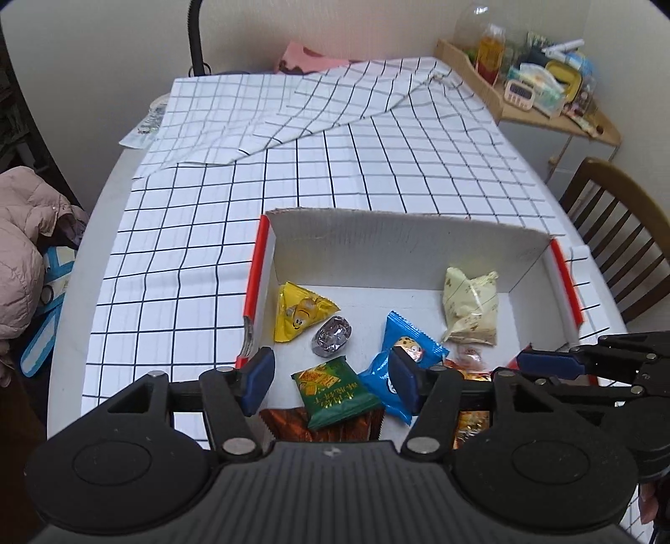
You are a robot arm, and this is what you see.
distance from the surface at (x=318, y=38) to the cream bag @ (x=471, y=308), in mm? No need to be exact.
782mm.
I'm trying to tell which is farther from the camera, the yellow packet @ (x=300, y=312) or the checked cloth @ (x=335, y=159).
The checked cloth.
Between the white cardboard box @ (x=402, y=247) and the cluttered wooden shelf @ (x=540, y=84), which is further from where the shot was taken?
The cluttered wooden shelf.
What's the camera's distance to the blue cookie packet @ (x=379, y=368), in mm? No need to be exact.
263mm.
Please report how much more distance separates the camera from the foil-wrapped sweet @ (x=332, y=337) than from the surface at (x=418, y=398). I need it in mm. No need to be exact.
180mm.
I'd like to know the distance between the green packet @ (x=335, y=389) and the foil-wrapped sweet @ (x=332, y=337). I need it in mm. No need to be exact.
59mm.
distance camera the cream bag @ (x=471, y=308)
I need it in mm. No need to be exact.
281mm.
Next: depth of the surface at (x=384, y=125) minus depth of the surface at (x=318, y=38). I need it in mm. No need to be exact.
-122mm.
